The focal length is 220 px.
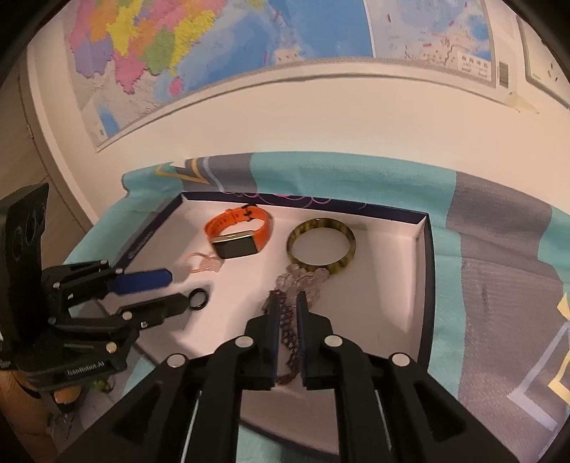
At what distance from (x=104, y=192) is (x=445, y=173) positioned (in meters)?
1.050

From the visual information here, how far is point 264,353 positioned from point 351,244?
0.132m

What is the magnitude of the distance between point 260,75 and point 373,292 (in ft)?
0.847

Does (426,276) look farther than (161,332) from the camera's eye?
No

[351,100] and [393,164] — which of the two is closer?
[351,100]

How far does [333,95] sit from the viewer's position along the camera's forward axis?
18.9 centimetres

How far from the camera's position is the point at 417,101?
154 mm

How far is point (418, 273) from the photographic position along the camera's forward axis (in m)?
0.152

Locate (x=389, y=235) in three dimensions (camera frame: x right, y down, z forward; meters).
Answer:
(0.095, -0.010, 0.187)

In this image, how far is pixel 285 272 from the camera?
185 mm

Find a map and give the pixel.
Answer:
(249, 46)

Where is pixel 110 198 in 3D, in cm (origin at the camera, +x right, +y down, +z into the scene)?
(-70.0, -19.1, 64.9)

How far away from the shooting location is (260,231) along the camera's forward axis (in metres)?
0.198

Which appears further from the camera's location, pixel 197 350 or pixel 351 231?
pixel 351 231

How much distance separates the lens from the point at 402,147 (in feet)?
0.647

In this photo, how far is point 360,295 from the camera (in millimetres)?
157

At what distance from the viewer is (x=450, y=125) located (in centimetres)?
15.2

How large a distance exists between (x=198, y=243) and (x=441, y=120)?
30.0cm
